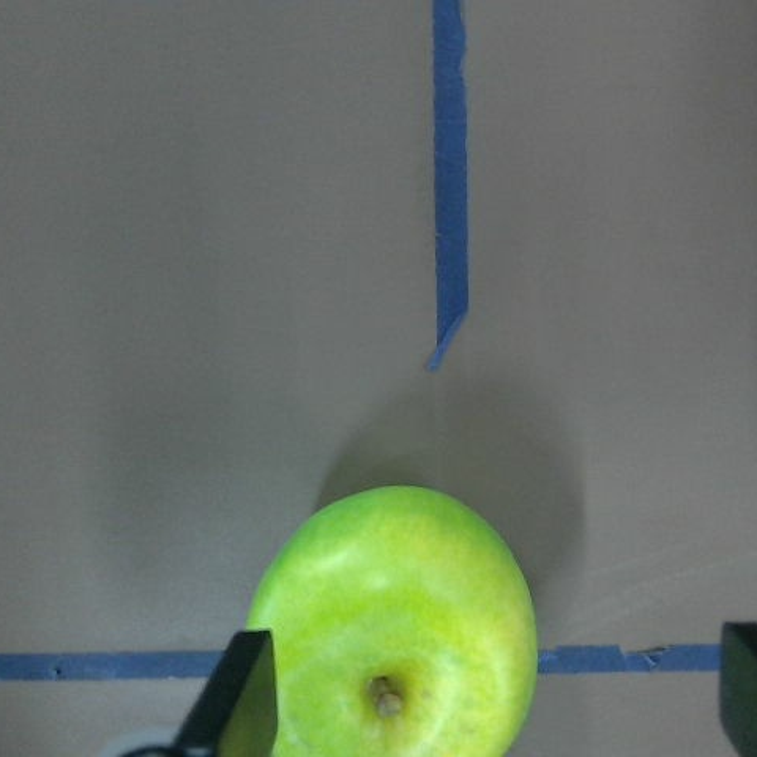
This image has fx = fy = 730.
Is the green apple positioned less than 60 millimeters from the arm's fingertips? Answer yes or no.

yes

